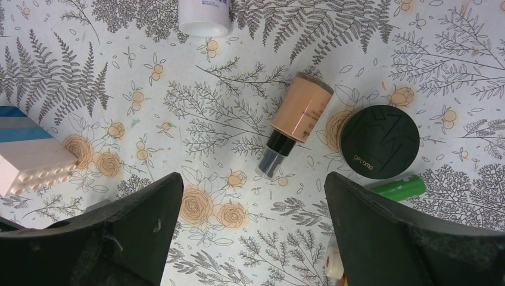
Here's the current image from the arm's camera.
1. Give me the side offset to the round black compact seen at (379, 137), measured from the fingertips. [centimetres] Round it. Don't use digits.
Ten centimetres right
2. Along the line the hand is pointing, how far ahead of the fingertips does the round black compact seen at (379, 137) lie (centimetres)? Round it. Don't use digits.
Six centimetres
